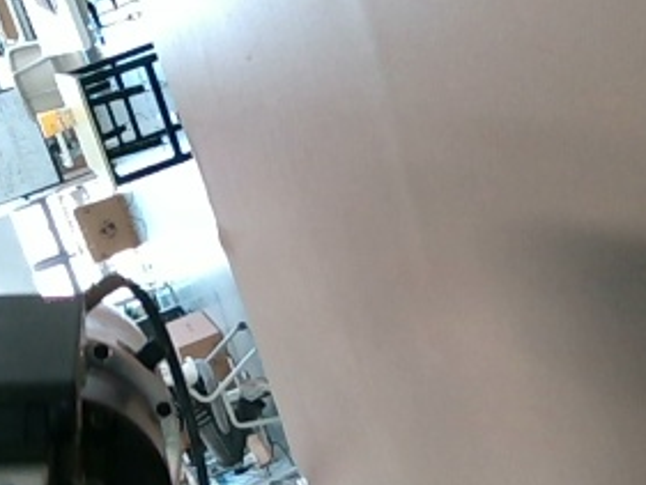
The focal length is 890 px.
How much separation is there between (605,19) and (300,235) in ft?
1.958

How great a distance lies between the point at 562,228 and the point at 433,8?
15.0cm

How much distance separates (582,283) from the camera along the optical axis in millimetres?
496

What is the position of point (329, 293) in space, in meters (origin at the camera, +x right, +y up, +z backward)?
(0.005, -0.055, -0.950)

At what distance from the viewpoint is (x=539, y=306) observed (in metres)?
0.545

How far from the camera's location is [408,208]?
0.679m

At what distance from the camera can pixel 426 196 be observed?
25.29 inches

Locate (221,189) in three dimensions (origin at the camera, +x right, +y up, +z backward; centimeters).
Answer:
(-14.6, 7.4, -127.1)

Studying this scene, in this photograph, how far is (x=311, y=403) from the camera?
4.057 ft

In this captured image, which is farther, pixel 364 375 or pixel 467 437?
pixel 364 375

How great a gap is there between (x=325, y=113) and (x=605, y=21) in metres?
0.379

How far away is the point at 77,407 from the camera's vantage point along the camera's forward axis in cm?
19.1

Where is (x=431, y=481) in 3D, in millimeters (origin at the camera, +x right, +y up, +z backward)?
(102, -230, -857)

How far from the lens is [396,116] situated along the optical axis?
641 millimetres

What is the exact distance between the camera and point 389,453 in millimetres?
953

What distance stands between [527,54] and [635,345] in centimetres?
15.5

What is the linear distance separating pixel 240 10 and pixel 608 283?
53.0 cm

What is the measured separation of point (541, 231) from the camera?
0.514 m

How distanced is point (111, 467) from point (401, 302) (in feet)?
1.616
